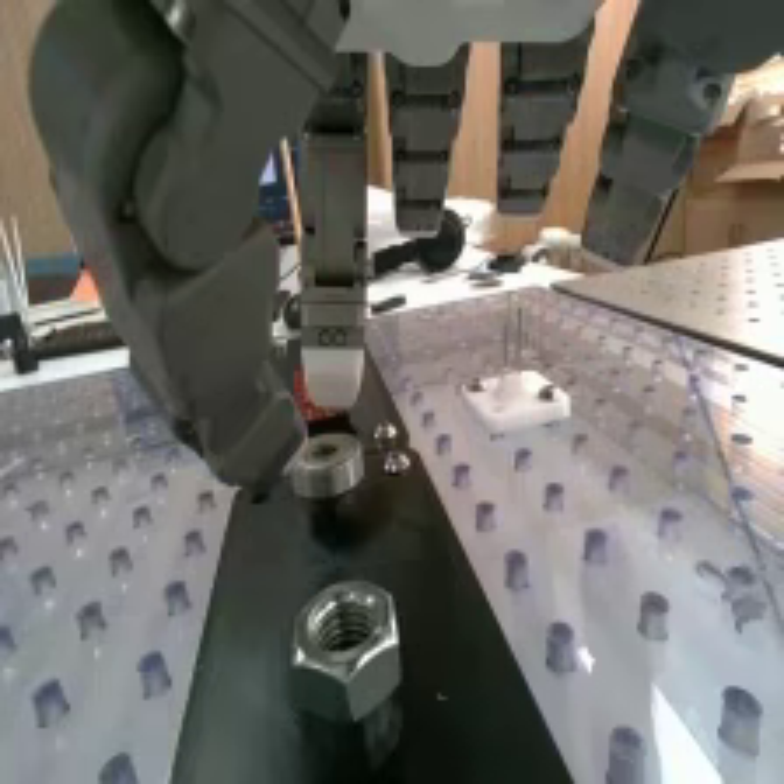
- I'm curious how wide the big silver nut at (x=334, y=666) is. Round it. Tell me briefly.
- roughly 2 cm
